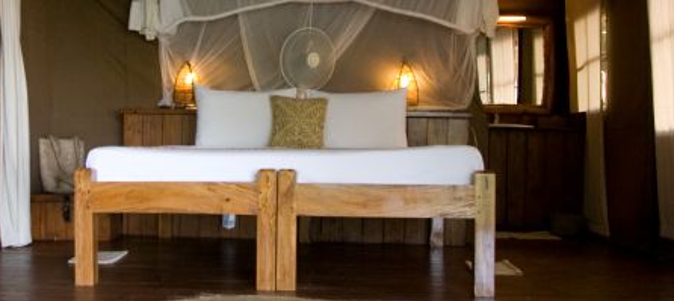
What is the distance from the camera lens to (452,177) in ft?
11.5

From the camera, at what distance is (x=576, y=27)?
21.5 ft

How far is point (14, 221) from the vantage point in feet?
15.2

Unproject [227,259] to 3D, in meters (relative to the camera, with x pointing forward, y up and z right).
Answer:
(4.30, -0.59, -0.60)

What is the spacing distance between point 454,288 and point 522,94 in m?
3.56

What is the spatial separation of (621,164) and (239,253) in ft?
8.51

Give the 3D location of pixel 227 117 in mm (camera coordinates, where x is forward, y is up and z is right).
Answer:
(4954, 208, -690)

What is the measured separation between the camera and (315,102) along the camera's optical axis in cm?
491

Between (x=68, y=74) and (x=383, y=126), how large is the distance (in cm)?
232

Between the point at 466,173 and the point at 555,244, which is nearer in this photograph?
the point at 466,173

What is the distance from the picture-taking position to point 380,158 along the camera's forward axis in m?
3.48

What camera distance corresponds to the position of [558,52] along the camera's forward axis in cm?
686

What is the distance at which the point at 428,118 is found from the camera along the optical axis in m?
5.34

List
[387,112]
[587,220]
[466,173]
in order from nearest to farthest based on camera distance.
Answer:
[466,173]
[387,112]
[587,220]

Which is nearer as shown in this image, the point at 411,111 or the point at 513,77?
the point at 411,111

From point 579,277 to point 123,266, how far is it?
2.21 meters

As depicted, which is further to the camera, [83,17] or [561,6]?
[561,6]

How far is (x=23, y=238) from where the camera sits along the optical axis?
4681 millimetres

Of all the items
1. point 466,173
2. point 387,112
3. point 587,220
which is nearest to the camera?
point 466,173

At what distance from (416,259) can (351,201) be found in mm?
1207

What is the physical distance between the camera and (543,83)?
6860mm

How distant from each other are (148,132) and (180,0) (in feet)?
3.04

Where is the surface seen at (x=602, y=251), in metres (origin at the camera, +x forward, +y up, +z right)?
(5.15, -0.61, 1.58)
